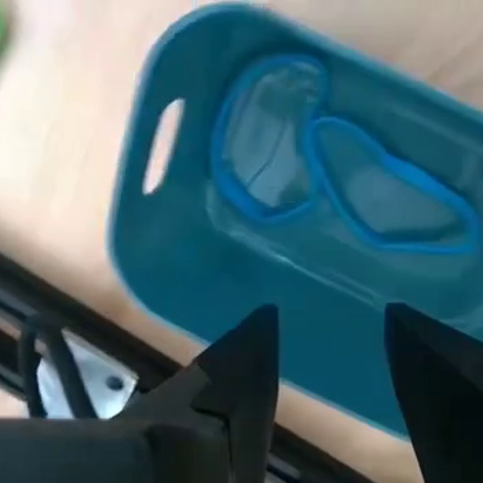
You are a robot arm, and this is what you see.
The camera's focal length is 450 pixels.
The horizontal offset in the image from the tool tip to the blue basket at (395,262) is 3.4 cm right.
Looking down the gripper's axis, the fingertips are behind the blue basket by 7.8 cm.
